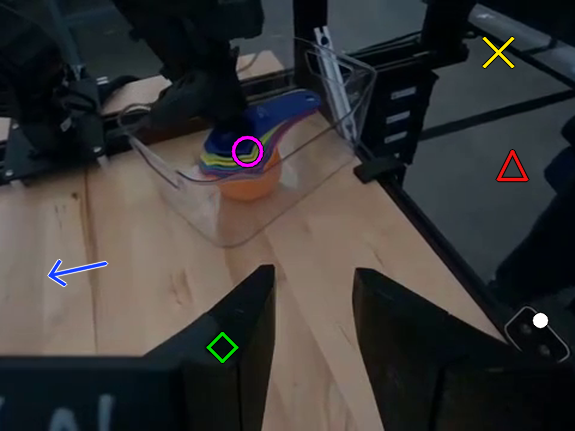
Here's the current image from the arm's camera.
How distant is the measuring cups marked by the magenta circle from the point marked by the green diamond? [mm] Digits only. 363
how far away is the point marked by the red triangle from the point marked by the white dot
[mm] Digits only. 1749
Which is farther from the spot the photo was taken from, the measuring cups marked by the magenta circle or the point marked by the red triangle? point marked by the red triangle
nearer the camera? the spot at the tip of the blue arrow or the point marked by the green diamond point marked by the green diamond
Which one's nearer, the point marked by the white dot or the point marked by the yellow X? point marked by the white dot
